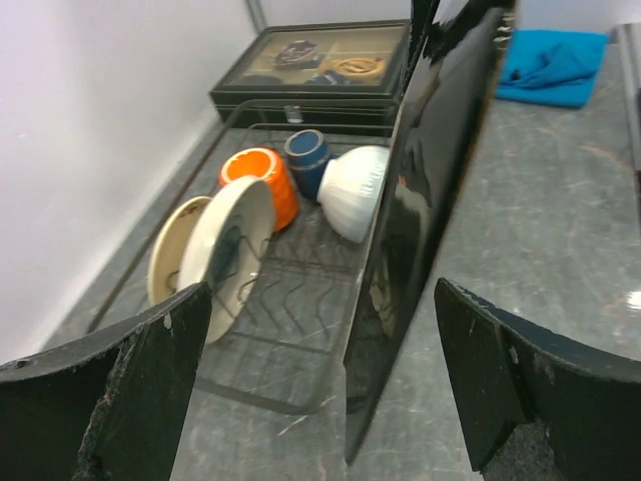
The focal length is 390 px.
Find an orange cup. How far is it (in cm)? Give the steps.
Location: (261, 162)
Edges: (233, 155), (297, 209)
Span in the image = sqrt((297 - 233)^2 + (209 - 155)^2) = 84 px
Real span: about 11.0 cm
Distance = focal length * real span / span in the image = 390 * 11.0 / 84 = 51.1 cm
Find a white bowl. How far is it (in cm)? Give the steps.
Location: (353, 179)
Edges: (337, 232), (362, 146)
Span in the image = sqrt((362 - 337)^2 + (232 - 146)^2) = 90 px
Real span: about 10.3 cm
Distance = focal length * real span / span in the image = 390 * 10.3 / 90 = 44.6 cm
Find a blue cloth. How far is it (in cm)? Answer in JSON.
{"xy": [551, 67], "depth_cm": 61.3}
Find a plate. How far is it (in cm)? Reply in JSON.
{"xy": [212, 250], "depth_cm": 34.0}
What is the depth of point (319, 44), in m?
0.75
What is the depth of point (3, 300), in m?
0.51
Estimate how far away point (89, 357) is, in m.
0.08
